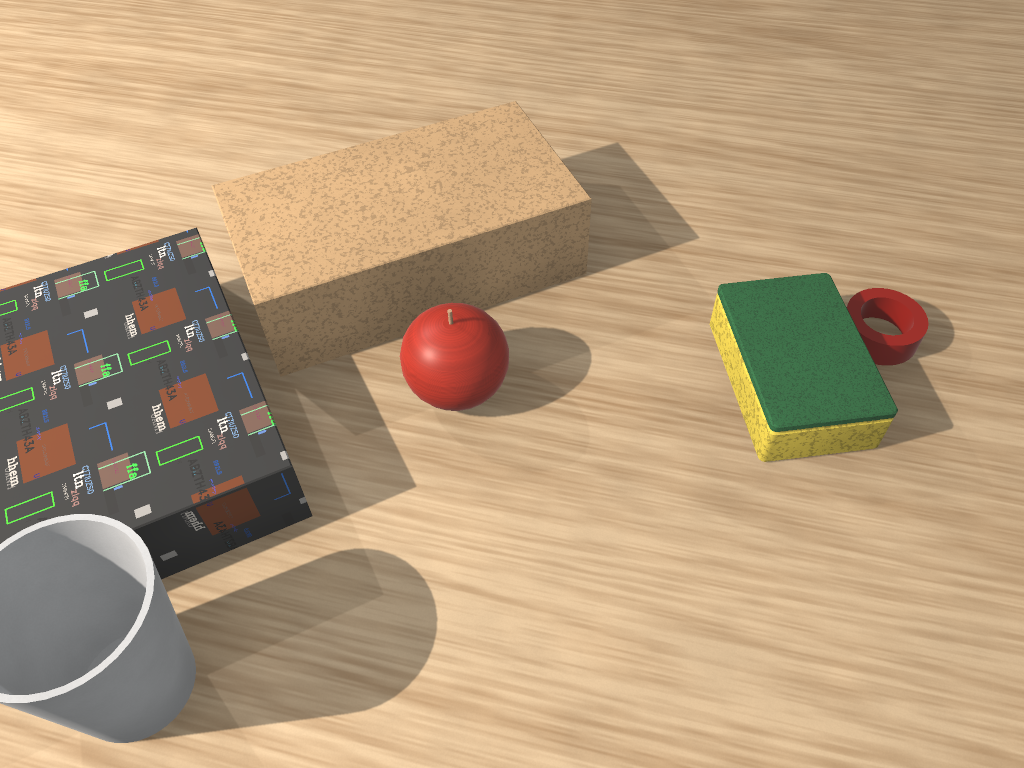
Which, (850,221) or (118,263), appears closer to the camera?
(118,263)

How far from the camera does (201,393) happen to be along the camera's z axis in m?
0.47

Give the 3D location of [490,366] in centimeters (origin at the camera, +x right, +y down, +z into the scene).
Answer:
(-1.2, -1.0, 48.8)

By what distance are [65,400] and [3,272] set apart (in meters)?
0.20

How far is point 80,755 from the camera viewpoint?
404 millimetres

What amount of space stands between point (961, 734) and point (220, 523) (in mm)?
374

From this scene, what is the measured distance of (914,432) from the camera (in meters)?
0.51

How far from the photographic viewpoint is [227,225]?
1.742ft

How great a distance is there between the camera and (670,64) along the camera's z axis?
0.75 meters

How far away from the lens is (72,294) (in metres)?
0.52

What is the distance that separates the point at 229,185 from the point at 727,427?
348mm

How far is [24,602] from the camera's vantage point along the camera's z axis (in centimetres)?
38.3

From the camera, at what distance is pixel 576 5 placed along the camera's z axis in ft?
2.67

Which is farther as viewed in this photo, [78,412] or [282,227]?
[282,227]

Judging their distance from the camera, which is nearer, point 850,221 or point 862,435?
point 862,435

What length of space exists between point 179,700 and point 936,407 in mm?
447

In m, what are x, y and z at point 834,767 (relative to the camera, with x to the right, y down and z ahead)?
(0.147, 0.175, 0.395)
